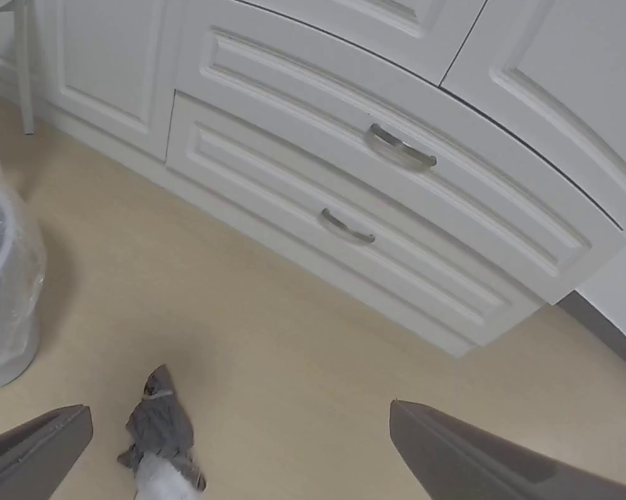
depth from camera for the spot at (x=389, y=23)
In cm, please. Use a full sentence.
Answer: In camera coordinates, the spot at (x=389, y=23) has a depth of 39.0 centimeters.
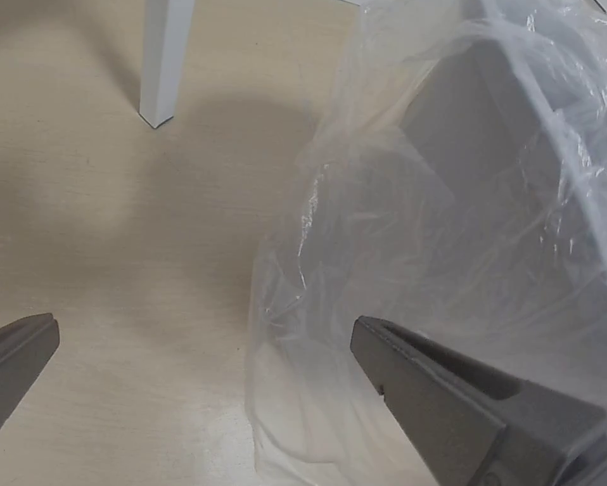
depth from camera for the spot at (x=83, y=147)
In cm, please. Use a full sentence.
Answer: In camera coordinates, the spot at (x=83, y=147) has a depth of 23.7 centimeters.
